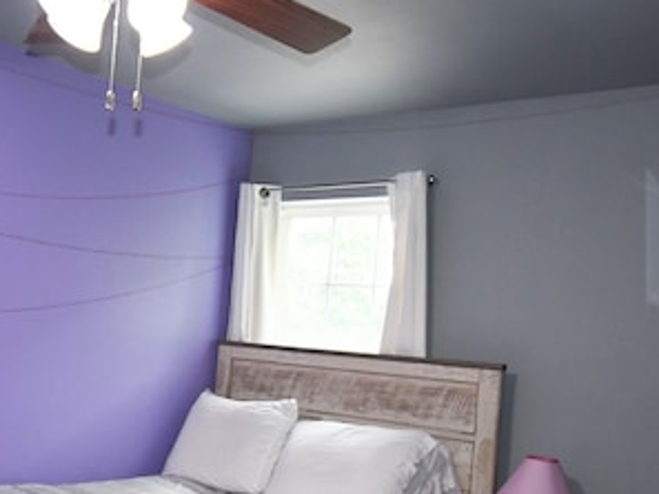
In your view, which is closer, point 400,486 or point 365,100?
point 400,486

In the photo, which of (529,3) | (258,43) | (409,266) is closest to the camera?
(529,3)

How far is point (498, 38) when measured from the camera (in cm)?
309

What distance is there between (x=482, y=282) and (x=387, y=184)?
2.14ft

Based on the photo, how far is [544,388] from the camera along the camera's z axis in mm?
3555

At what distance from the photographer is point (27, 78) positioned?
3.52 metres

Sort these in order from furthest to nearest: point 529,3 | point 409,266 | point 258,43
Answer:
point 409,266 → point 258,43 → point 529,3

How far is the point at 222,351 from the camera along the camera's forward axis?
14.3 feet

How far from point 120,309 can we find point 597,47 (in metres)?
2.29

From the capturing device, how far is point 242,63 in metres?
3.54

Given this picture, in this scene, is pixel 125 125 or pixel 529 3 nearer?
pixel 529 3

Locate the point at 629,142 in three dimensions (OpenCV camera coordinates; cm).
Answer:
(117, -40, 352)

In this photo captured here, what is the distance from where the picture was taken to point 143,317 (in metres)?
4.01

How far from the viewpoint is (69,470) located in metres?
3.63

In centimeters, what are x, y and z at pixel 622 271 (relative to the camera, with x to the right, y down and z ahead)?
(114, 11, 345)

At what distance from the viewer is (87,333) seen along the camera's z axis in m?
3.74

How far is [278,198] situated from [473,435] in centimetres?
164

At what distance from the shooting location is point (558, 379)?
11.6 ft

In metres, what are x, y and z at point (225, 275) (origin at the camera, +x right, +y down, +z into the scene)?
(-0.57, 0.16, 4.51)

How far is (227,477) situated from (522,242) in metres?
1.63

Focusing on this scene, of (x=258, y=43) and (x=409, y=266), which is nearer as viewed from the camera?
(x=258, y=43)

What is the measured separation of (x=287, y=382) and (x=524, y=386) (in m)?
1.14

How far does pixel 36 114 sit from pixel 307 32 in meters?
1.80
